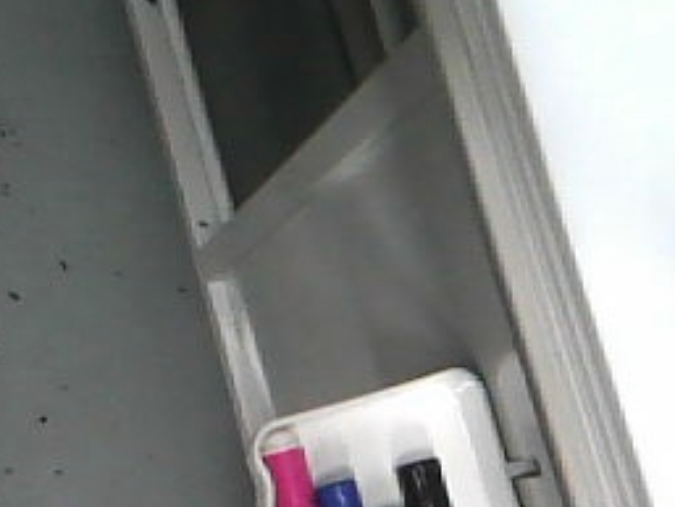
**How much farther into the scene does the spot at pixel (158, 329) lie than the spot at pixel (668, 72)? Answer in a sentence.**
Depth difference is 0.817 metres.

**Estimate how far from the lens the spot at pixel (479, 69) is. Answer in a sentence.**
It's about 0.315 metres away.

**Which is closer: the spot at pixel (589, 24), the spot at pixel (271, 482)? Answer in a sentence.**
The spot at pixel (589, 24) is closest.

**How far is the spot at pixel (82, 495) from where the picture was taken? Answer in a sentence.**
The depth is 1.063 metres.

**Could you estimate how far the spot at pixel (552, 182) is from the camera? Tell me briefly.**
About 0.309 metres from the camera.

